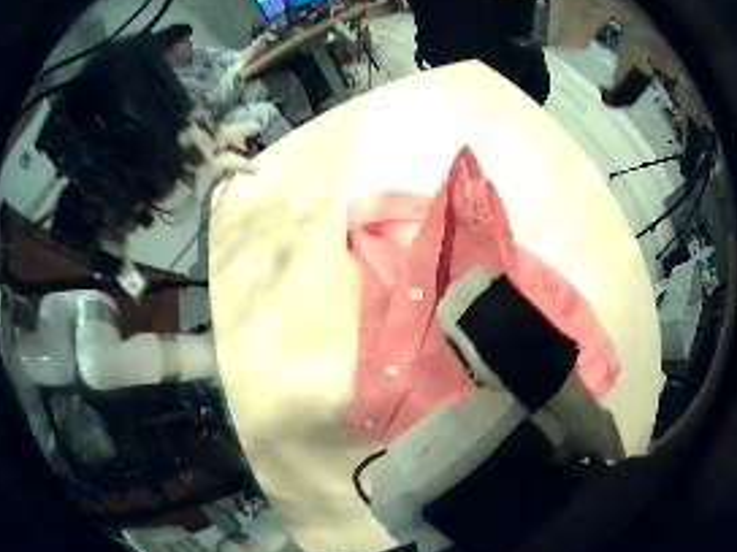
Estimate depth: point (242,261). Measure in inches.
Approximately 13.9 inches.
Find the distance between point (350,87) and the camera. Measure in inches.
Approximately 56.3 inches.
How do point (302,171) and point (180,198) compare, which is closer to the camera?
point (302,171)
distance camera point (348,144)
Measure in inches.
I'd say 12.7 inches.
